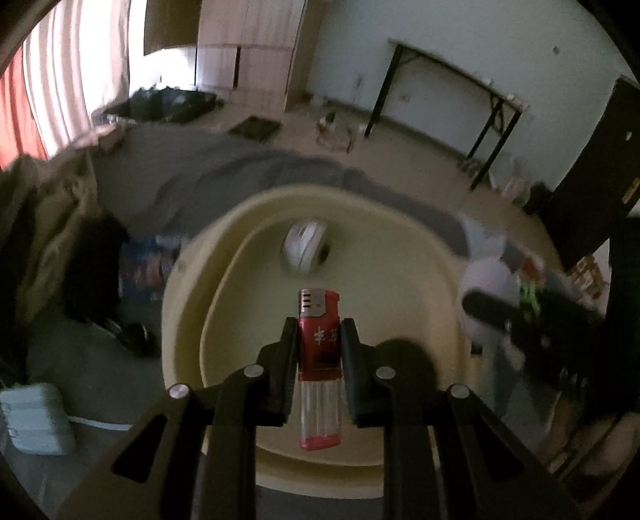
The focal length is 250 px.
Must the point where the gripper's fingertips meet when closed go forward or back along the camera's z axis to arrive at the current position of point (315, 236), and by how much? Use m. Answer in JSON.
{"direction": "forward", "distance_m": 0.076}

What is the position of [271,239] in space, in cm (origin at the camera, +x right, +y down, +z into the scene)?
(-4.1, -2.2, 22.1)

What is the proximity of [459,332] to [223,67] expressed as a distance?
1.884 meters

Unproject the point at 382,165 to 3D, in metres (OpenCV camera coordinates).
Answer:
(0.378, -0.567, 1.308)

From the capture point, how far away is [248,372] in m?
0.074

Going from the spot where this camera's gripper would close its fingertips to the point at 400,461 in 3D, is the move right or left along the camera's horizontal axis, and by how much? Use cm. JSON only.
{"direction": "right", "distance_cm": 2.1}

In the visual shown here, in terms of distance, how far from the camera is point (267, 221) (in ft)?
0.725

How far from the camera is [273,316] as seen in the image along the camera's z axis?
19.6cm

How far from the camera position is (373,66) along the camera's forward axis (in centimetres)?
136.8

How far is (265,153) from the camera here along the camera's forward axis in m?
0.306

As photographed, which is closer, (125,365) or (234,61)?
(125,365)

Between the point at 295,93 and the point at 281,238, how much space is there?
1.745 meters

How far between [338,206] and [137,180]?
0.846ft

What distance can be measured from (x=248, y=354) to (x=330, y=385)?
0.089m

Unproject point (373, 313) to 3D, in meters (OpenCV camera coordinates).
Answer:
(0.052, 0.046, 0.220)

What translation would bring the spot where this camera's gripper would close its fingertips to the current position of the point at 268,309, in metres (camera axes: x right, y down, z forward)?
(-0.039, 0.003, 0.068)

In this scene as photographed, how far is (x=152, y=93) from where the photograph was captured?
1.079 meters

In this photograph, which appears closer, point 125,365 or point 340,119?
point 125,365

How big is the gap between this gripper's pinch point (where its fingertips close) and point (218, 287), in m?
0.092

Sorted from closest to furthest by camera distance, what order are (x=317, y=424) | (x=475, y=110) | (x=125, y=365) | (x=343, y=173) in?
(x=317, y=424) → (x=125, y=365) → (x=343, y=173) → (x=475, y=110)

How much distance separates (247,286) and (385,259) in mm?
138

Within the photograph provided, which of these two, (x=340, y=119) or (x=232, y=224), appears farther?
(x=340, y=119)

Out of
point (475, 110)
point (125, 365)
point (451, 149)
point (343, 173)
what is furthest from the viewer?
point (451, 149)

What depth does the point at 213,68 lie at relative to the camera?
1.200 m

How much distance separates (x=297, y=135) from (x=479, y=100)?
1484mm

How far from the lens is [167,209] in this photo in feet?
0.765

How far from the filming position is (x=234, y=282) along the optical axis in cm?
19.1
